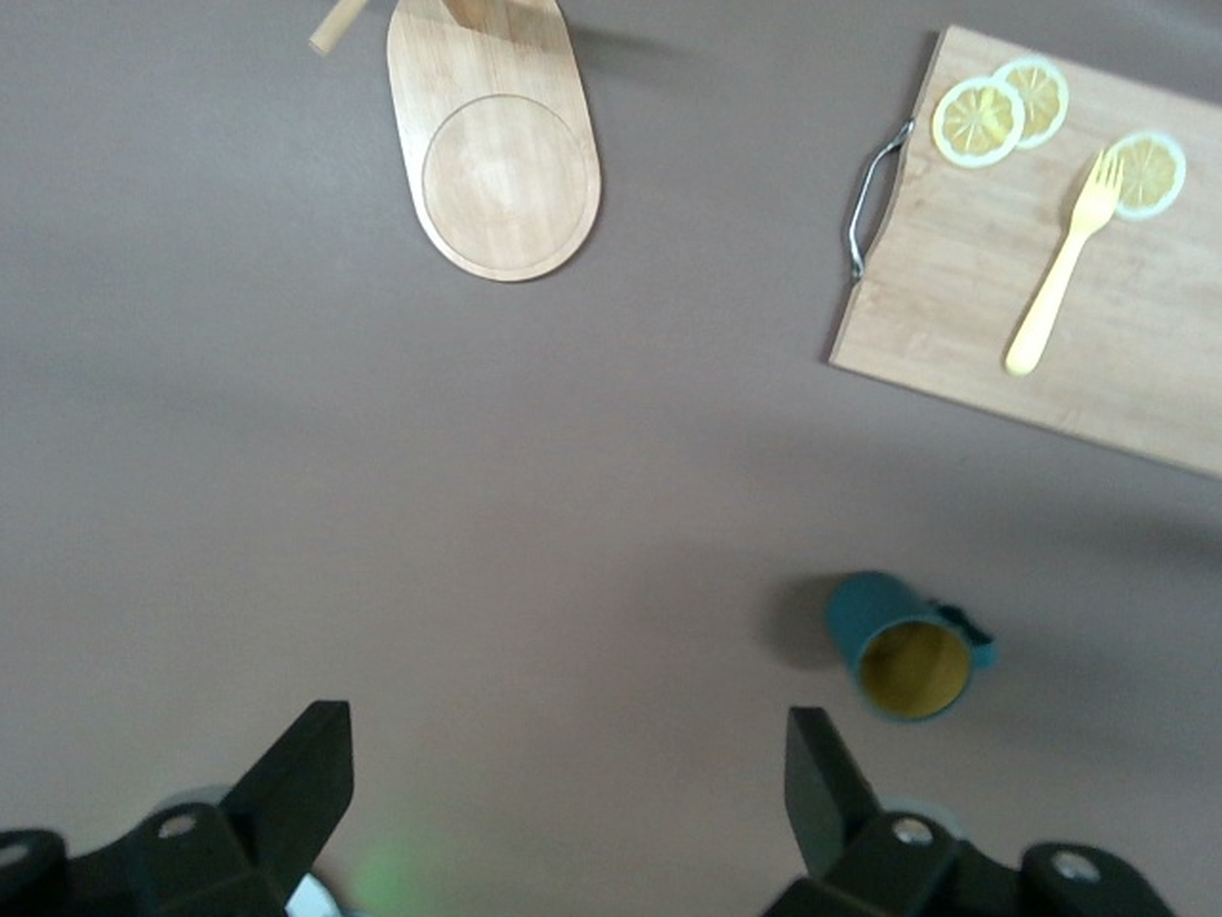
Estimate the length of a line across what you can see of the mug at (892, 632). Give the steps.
Physical size ≈ 11.6 cm
Edge pixels: (841, 584), (959, 696)
Apparent size = √((959 - 841)² + (696 - 584)²) = 163 px
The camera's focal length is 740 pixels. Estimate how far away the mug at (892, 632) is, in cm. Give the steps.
Depth = focal length · physical size / apparent size = 740 · 11.6 / 163 = 52.7 cm
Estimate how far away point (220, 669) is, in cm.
62.8
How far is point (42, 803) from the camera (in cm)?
66.0
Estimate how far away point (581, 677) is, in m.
0.622
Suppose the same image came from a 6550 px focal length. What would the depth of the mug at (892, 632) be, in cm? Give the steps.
Depth = focal length · physical size / apparent size = 6550 · 11.6 / 163 = 466.1 cm
